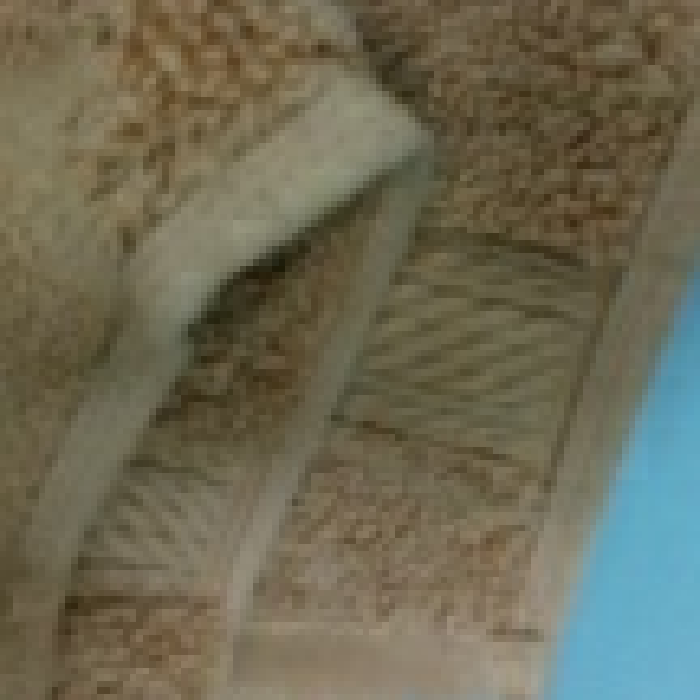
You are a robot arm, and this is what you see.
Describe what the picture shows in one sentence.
A blurry close-up of a brownish-beige terry towel with woven bands and hemmed edges, folded over itself, with a plain blue area at the right.
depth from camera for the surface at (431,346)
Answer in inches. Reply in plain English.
That's 4.9 in.
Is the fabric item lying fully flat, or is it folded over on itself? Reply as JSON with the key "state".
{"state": "folded"}
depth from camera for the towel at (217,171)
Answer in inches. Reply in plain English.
Somewhere near 3.4 in.
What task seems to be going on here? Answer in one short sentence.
It may be folding or handling a towel, though no gripper is in view.
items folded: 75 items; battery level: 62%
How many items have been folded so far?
75 items
